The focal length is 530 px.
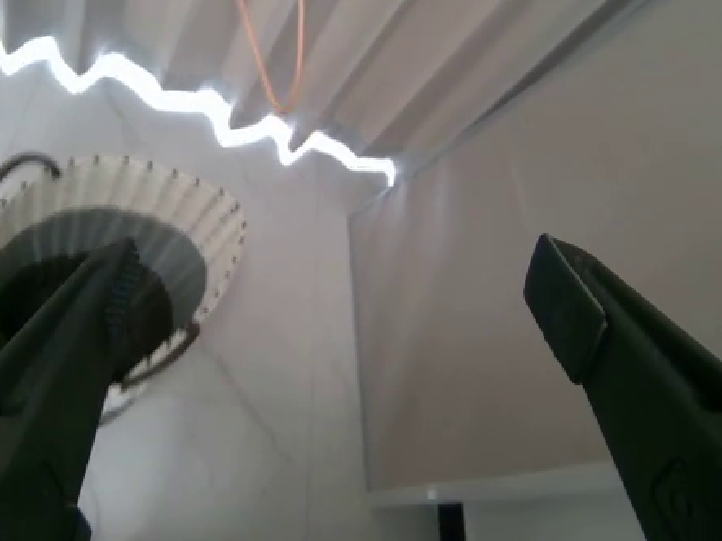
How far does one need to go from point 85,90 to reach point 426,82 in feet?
2.913

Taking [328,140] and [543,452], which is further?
[328,140]

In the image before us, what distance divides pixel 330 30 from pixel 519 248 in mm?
673

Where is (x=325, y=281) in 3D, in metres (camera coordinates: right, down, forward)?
(-0.102, 0.029, 1.470)

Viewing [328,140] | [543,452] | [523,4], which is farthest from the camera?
[328,140]

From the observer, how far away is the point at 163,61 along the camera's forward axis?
4.247ft

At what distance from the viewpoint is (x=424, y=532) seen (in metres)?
1.328

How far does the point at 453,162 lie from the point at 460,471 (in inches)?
28.36

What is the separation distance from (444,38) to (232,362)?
924mm

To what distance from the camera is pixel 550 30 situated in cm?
125.4

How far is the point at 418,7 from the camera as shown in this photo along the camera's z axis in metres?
1.200

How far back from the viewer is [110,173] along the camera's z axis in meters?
0.794

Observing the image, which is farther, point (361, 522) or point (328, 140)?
point (328, 140)

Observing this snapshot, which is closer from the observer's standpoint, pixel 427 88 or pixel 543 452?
pixel 543 452

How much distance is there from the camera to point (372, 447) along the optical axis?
4.325 feet

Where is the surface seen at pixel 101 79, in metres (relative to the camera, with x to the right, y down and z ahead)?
(-0.684, -0.509, 1.310)

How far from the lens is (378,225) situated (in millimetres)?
1492

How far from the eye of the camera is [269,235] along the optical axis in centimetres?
142.8

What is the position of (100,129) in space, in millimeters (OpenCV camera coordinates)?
(-665, -362, 1267)

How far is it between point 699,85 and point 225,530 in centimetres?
121.2

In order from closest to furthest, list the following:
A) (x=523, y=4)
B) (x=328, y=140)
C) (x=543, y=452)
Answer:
(x=543, y=452) < (x=523, y=4) < (x=328, y=140)

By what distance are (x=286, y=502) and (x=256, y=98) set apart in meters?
1.026

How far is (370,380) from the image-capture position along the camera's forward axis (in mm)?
1372
